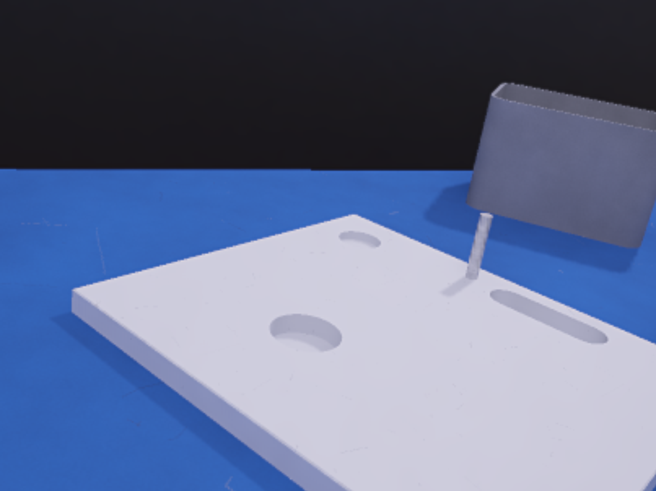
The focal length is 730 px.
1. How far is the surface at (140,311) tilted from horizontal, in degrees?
0 deg
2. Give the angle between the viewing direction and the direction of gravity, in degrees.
68 deg
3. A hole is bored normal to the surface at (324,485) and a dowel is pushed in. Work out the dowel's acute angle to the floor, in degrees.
1 deg
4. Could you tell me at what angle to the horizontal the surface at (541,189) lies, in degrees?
90 deg
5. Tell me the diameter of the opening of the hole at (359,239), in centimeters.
2 cm
